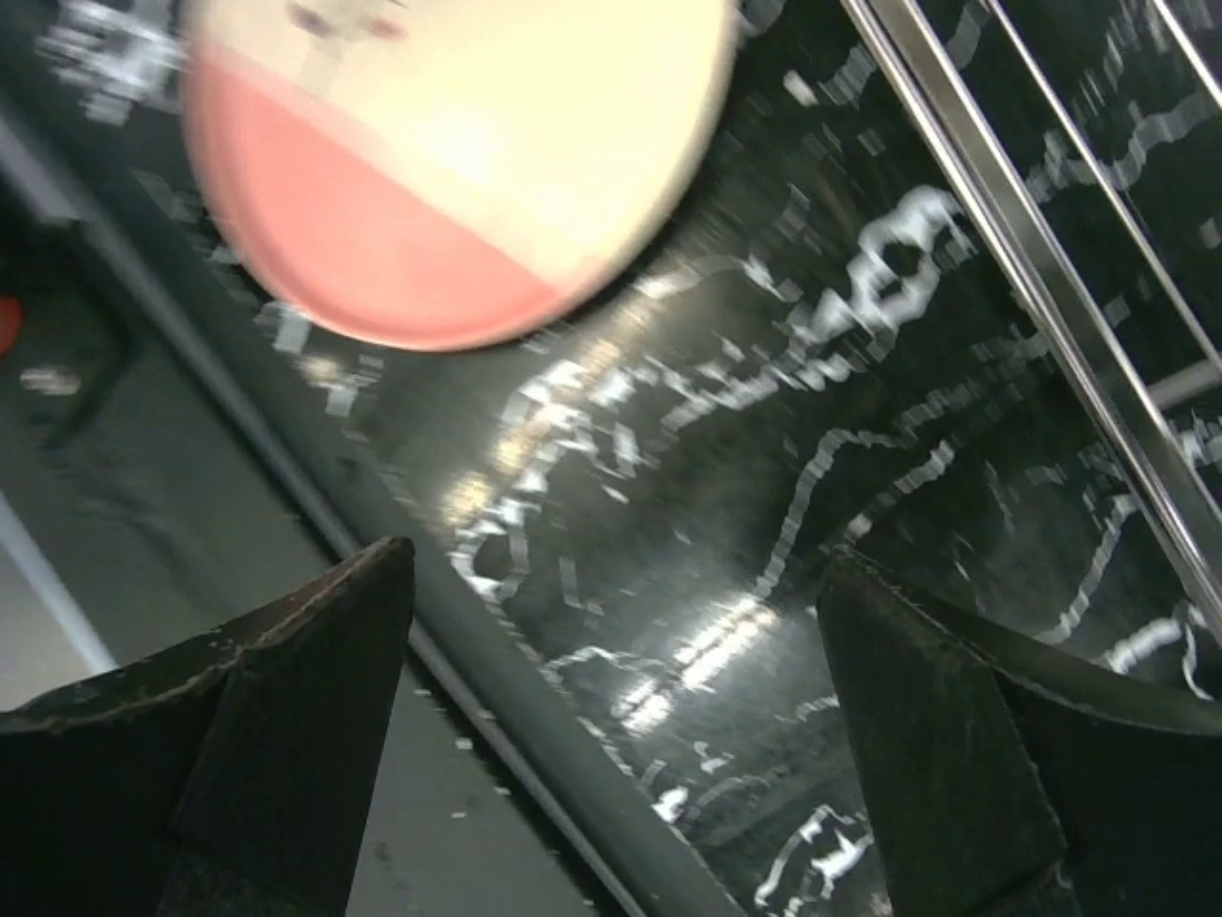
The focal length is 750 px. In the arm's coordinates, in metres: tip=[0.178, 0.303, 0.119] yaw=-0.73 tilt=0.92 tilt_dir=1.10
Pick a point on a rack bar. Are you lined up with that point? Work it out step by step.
Rack bar: at (1180, 511)
Where the gripper would land if it went straight down: (714, 528)
Offset right in the picture: about 0.132 m
Offset up in the picture: about 0.007 m
Picture right, in the arm's axes = (cos(yaw), sin(yaw)) = (cos(-0.73), sin(-0.73)) = (0.745, -0.667)
Picture up, in the arm's axes = (-sin(yaw), cos(yaw)) = (0.667, 0.745)
Move = offset right * picture right + offset up * picture up = 0.132 * (0.745, -0.667) + 0.007 * (0.667, 0.745) = (0.103, -0.083) m
Goal = tip + move = (0.178, 0.303) + (0.103, -0.083) = (0.281, 0.220) m
Length of the move = sqrt(0.103^2 + (-0.083)^2) = 0.132 m
Lined up (within 0.02 m)? 0.132 >= 0.02, so no
